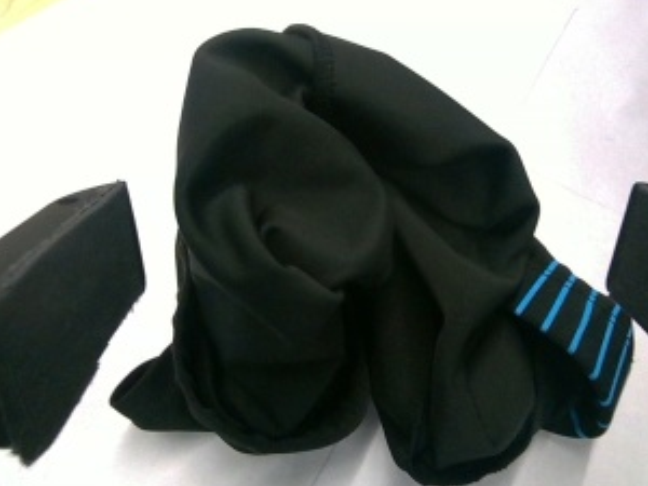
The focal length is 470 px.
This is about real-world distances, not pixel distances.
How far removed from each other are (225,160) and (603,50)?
0.330 metres

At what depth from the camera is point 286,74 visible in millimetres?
143

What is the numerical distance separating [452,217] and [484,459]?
8.2 cm

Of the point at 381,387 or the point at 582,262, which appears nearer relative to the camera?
the point at 381,387

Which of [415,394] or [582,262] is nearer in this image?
[415,394]

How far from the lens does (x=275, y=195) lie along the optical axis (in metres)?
0.132

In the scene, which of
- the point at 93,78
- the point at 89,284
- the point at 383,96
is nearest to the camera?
the point at 89,284

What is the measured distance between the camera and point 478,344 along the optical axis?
165 mm

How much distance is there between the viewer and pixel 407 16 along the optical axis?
338 mm

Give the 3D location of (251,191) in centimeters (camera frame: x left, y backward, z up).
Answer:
(2.0, -13.0, 1.4)

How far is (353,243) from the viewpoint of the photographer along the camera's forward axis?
0.413ft

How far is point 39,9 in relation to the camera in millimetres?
320

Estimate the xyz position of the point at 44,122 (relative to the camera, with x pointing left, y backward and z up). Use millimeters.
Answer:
(155, -266, 67)

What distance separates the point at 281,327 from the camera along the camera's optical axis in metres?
0.124

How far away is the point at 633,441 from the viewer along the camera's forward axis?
191 mm

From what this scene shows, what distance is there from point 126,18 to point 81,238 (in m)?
0.307

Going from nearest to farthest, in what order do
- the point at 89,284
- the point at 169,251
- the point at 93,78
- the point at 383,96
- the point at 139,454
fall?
the point at 89,284 → the point at 383,96 → the point at 139,454 → the point at 169,251 → the point at 93,78

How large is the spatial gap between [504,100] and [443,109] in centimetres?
17.7

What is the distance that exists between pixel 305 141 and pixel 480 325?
78 mm

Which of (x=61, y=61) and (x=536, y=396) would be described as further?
(x=61, y=61)

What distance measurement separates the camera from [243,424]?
6.13 inches

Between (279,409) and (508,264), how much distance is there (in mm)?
95

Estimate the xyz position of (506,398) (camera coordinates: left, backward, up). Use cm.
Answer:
(-6.3, -15.8, -5.4)
